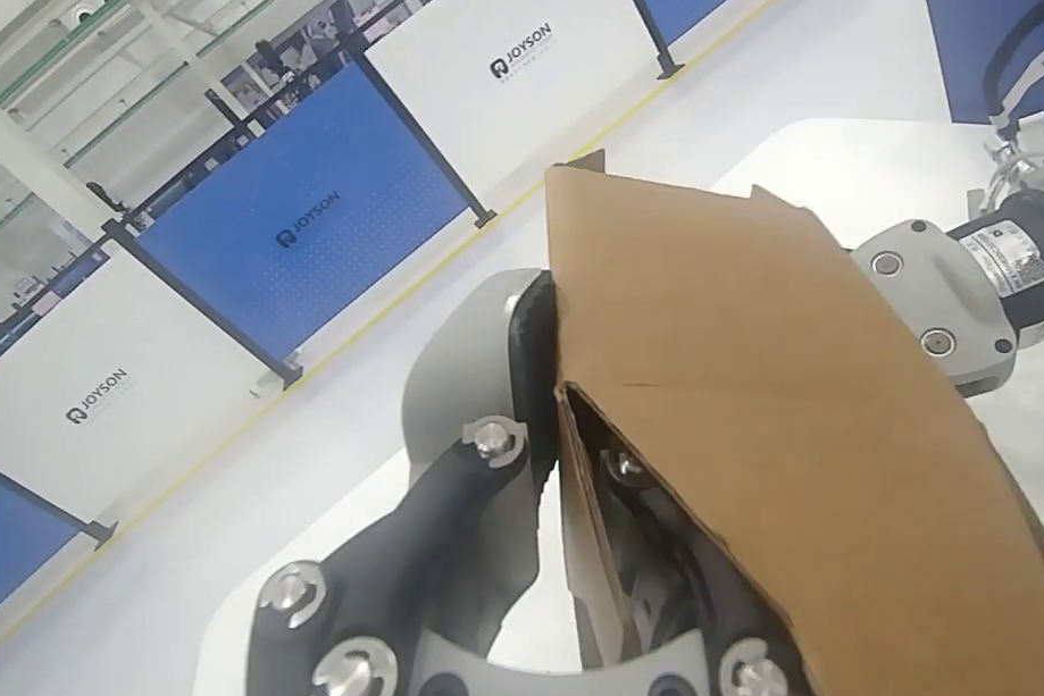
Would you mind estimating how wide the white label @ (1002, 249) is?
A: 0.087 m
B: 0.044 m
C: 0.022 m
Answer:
C
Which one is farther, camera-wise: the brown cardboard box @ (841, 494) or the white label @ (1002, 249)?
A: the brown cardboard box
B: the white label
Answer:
B
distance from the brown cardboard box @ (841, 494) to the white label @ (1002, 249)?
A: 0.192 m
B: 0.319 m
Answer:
A
